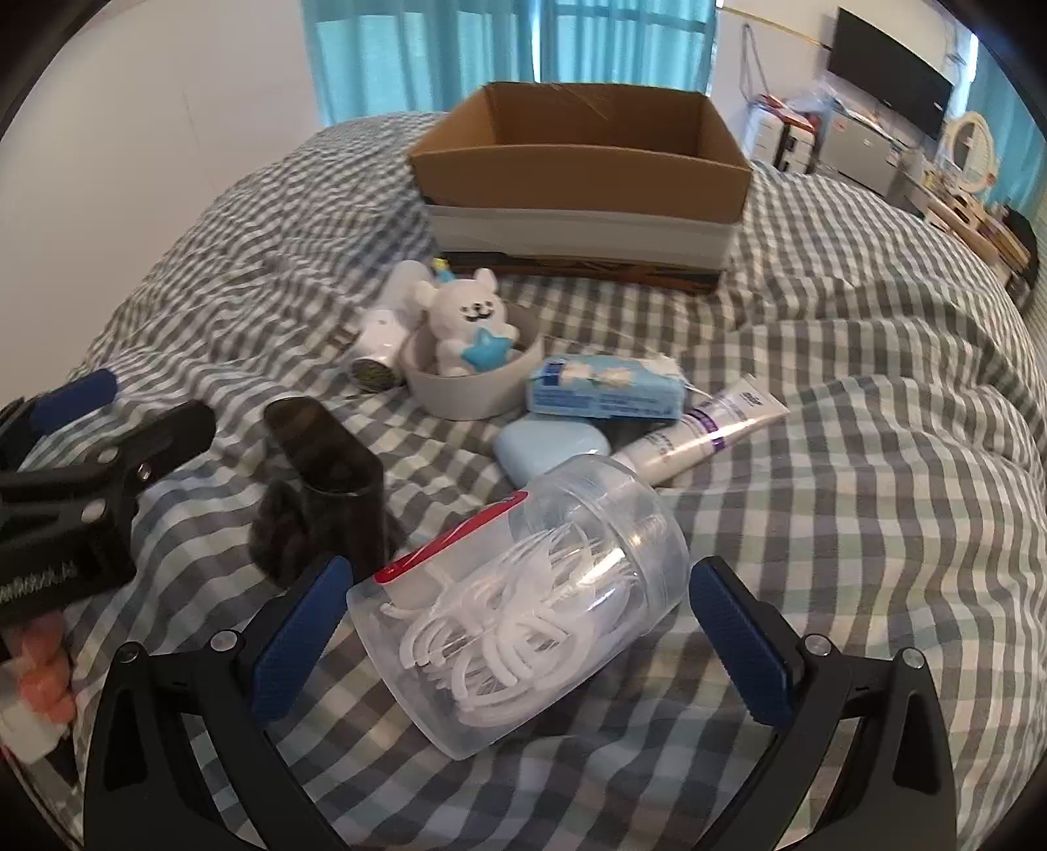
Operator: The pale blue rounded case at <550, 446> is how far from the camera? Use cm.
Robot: That's 18.6 centimetres.
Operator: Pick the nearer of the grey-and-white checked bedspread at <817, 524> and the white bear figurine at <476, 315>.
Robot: The grey-and-white checked bedspread is nearer.
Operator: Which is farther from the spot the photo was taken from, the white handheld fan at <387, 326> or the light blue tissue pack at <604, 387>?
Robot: I'd go with the white handheld fan.
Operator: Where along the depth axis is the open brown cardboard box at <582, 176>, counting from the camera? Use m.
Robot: I'd say 0.203 metres.
